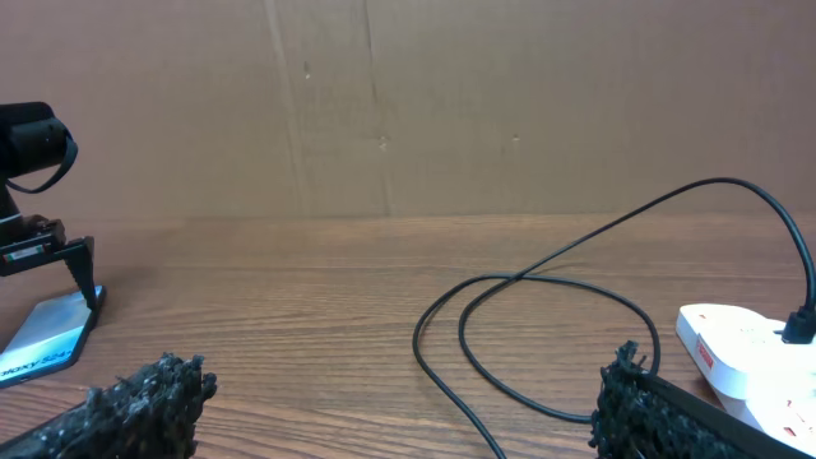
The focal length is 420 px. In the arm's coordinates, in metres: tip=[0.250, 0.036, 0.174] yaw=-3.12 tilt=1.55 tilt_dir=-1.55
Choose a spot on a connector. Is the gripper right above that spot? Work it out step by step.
Connector: pixel (800, 327)
Going straight down, the gripper lands: below the image
Offset right in the image ≈ 0.236 m
Offset up in the image ≈ 0.136 m
Image right, in the arm's axes = (cos(yaw), sin(yaw)) = (cos(-3.12), sin(-3.12)) = (-1.000, -0.022)
Image up, in the arm's axes = (-sin(yaw), cos(yaw)) = (0.022, -1.000)
Move = offset right * image right + offset up * image up = 0.236 * (-1.000, -0.022) + 0.136 * (0.022, -1.000) = (-0.233, -0.141) m
New position = tip + move = (0.250, 0.036) + (-0.233, -0.141) = (0.017, -0.105) m
Distance to move = sqrt((-0.233)^2 + (-0.141)^2) = 0.272 m
Lined up (within 0.02 m)? 0.272 >= 0.02, so no
